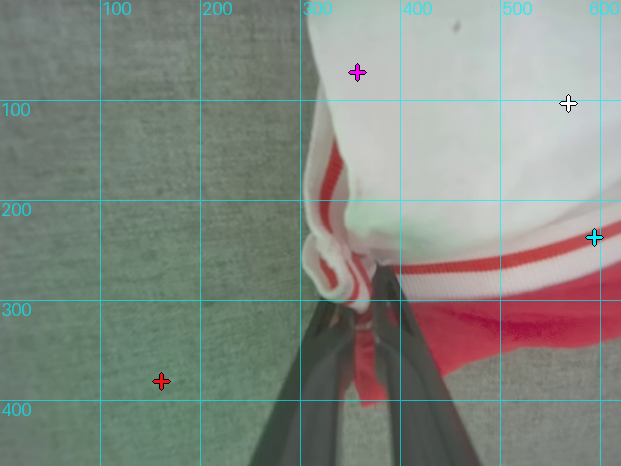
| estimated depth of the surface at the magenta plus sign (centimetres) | 7.0 |
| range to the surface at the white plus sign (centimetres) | 6.7 |
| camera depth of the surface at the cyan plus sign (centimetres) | 8.1 |
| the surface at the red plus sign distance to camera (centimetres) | 10.0 |
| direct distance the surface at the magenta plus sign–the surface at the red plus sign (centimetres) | 8.7 |
